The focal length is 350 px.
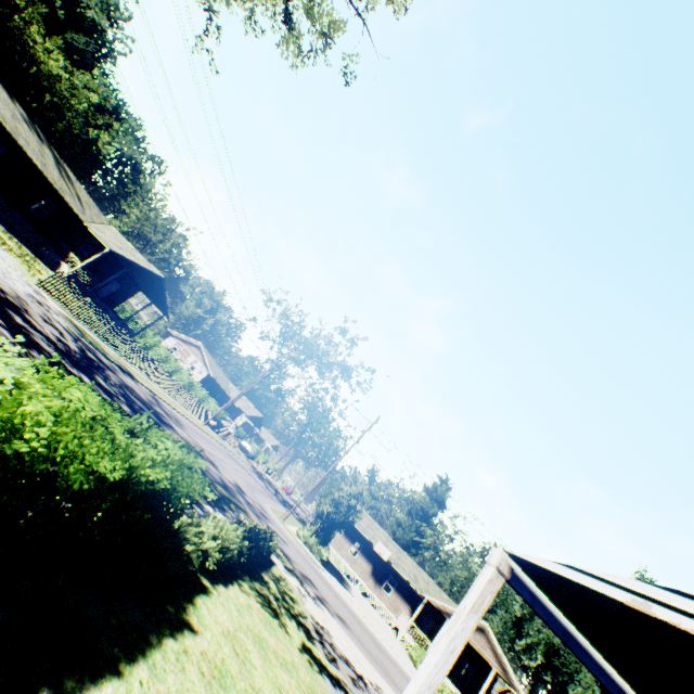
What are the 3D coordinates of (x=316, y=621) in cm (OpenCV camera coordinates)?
(-115, 1020, 1288)

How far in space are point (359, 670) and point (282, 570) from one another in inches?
171

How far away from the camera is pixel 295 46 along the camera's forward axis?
1922cm

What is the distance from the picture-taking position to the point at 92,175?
2648 inches

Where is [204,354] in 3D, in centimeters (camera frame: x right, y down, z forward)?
(-2290, 113, 5572)

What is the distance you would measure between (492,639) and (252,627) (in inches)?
1377

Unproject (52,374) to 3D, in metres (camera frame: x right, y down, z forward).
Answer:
(-2.70, 0.25, 3.19)

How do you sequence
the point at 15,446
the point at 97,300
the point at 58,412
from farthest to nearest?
the point at 97,300 → the point at 58,412 → the point at 15,446

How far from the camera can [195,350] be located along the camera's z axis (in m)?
56.6

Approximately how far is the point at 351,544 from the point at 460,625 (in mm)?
38888

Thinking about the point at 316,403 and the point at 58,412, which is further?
the point at 316,403

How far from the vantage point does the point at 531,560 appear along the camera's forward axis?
5.29 m

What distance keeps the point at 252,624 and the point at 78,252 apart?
49.0 meters

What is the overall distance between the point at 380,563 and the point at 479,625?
11.0m

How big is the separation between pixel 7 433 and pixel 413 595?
147 ft

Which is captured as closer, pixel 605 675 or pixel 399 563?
pixel 605 675

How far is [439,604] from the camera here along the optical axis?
1296 inches

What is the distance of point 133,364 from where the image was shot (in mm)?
25094

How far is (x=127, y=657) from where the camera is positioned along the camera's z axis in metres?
4.17

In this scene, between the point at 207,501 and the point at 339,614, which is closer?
the point at 207,501

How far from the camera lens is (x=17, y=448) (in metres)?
2.38

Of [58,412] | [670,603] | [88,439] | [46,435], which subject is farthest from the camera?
[670,603]

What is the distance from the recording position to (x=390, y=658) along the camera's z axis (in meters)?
20.8
